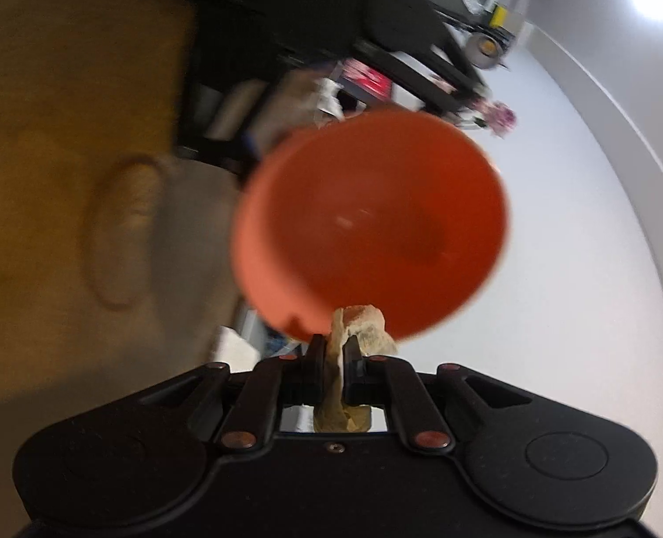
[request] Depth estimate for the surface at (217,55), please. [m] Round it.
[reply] 0.12m.
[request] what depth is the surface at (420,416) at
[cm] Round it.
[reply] I'd estimate 7cm.
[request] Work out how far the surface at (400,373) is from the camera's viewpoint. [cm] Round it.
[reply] 9cm from the camera.
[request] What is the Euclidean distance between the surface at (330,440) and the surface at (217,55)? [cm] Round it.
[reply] The distance is about 16cm.
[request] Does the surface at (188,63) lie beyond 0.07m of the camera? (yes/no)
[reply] yes
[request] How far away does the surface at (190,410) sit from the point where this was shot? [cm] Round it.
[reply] Estimated at 6cm.
